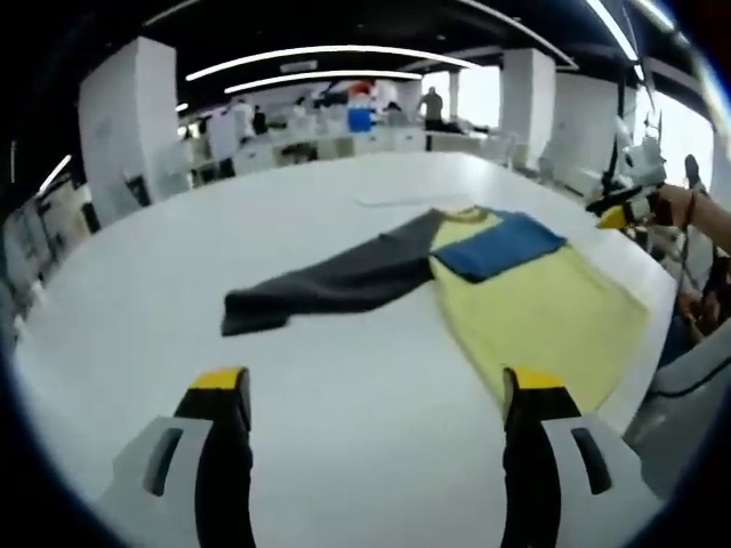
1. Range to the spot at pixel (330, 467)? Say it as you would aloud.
fourteen centimetres
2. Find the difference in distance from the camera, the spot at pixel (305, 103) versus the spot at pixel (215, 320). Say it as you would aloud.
four hundred seventy-eight centimetres
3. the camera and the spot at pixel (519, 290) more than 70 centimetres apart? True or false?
false
